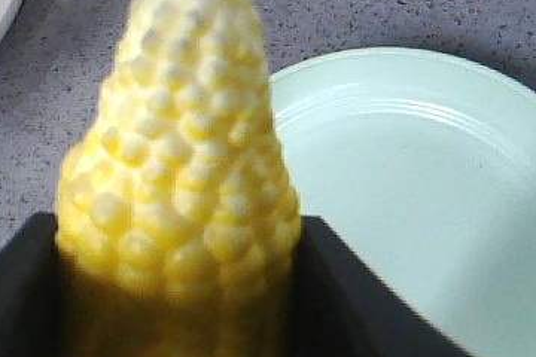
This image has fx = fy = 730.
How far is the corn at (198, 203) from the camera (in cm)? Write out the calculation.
Real span ≈ 3.5 cm
Edges: (57, 199), (296, 206)
Span in pixels = √((296 - 57)² + (206 - 199)²) = 239 px
Depth = focal length × real span / span in pixels = 730 × 3.5 / 239 = 10.7 cm
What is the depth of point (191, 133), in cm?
9.8
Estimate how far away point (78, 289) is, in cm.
10.3
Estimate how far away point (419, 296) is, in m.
0.301
